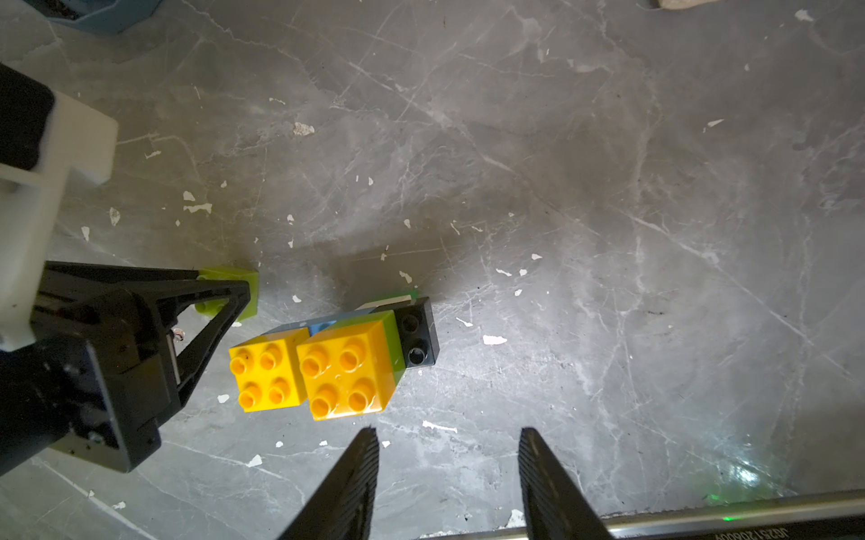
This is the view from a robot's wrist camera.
1. How far are the fingers' ends from the yellow brick near column 266, row 368 in cm?
9.9 centimeters.
